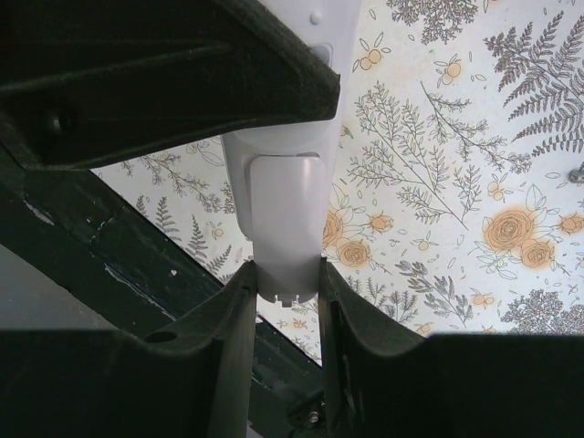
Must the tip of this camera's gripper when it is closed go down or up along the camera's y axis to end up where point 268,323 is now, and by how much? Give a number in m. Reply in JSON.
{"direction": "down", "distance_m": 0.086}

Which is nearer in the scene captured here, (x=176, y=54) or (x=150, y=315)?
(x=176, y=54)

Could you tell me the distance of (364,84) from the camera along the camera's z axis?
27.1 cm

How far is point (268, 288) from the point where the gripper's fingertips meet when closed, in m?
0.01

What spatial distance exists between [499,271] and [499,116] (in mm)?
148

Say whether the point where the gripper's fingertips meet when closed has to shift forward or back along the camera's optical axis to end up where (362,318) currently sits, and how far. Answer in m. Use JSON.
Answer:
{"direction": "back", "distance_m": 0.062}

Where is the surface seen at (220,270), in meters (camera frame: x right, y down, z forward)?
(-0.069, 0.045, 0.342)

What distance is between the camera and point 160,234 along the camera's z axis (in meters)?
0.33

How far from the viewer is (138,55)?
79mm

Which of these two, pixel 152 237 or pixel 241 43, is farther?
pixel 152 237

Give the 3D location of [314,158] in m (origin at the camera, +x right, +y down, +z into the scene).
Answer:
(0.007, -0.022, 0.121)

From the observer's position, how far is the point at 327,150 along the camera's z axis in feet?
0.40

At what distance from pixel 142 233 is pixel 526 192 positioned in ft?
1.12

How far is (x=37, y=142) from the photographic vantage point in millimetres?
83

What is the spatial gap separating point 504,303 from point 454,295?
0.172 feet

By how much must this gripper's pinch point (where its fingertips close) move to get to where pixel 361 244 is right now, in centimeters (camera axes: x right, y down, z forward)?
(6.5, 0.0, 17.9)

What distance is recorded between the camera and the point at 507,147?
0.951ft

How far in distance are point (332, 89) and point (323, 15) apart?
0.059 ft

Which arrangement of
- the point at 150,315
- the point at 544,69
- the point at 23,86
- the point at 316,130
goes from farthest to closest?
the point at 150,315, the point at 544,69, the point at 316,130, the point at 23,86

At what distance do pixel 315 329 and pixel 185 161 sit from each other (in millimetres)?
210

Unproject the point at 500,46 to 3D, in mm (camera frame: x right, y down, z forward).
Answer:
(152, -129, 259)

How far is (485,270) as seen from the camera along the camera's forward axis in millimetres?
340

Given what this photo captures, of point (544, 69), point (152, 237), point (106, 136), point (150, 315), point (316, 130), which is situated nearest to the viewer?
point (106, 136)

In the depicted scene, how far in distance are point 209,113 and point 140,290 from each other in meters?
0.30

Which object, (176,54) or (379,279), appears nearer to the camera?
(176,54)

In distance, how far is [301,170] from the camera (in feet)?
0.40

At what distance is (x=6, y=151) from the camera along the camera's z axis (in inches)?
3.19
